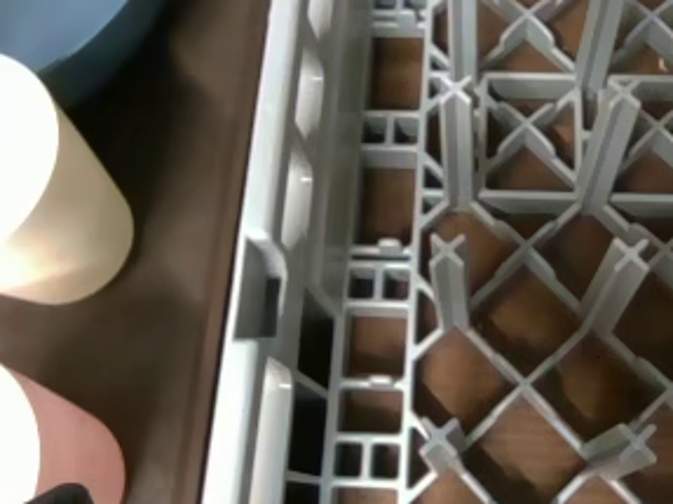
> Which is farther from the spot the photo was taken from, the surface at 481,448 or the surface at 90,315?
surface at 90,315
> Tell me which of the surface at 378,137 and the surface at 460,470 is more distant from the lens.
surface at 378,137
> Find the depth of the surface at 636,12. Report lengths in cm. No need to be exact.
32
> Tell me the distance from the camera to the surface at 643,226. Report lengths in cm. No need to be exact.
29
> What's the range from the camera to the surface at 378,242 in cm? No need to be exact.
31
